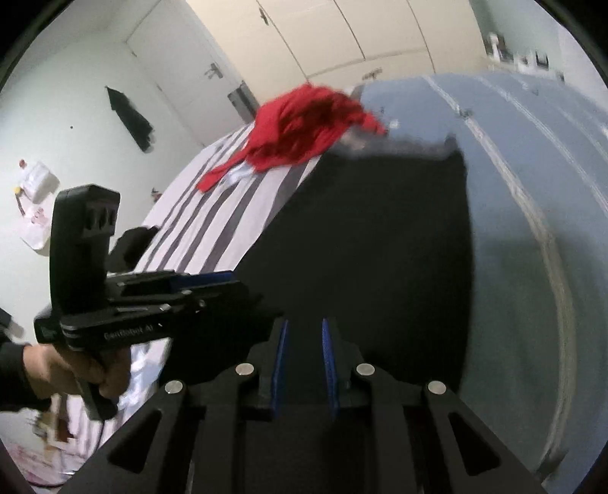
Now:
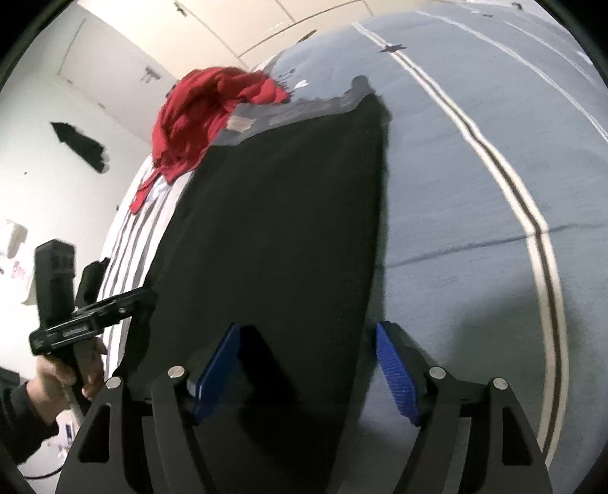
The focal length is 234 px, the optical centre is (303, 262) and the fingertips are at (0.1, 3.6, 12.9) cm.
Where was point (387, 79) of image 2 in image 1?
[465, 143]
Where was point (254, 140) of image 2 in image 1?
[369, 160]
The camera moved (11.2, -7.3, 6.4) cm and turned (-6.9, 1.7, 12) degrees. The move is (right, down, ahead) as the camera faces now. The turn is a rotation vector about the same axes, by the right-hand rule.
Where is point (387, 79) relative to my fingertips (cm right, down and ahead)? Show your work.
In image 1: (465, 143)
Lens distortion: too large to triangulate
Depth by eye ≈ 19.1 cm
Right of the camera ≈ 9.6 cm
Down from the camera ≈ -20.7 cm
Offset = (right, down, depth) - fingertips = (9.6, -20.7, 19.1) - (0.1, 3.6, 12.9) = (9.5, -24.3, 6.2) cm
Is that point where the fingertips would close? no
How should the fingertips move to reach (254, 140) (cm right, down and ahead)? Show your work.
In image 1: (369, 160)
Lens distortion: too large to triangulate
Depth by eye ≈ 23.1 cm
Right of the camera ≈ -5.5 cm
Down from the camera ≈ -13.7 cm
Offset = (right, down, depth) - fingertips = (-5.5, -13.7, 23.1) - (0.1, 3.6, 12.9) = (-5.6, -17.3, 10.2) cm
Is that point where the fingertips would close? no
